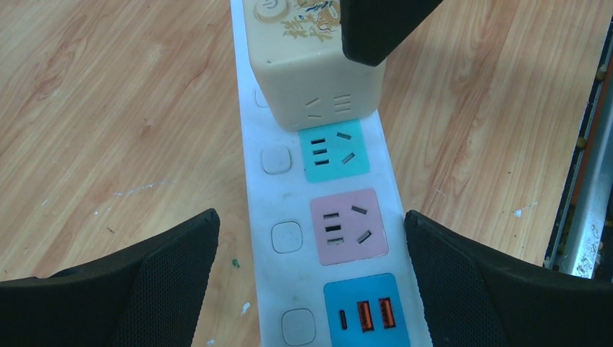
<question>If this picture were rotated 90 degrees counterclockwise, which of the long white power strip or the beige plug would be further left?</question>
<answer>the beige plug</answer>
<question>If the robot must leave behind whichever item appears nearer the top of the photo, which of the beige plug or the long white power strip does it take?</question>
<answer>the long white power strip</answer>
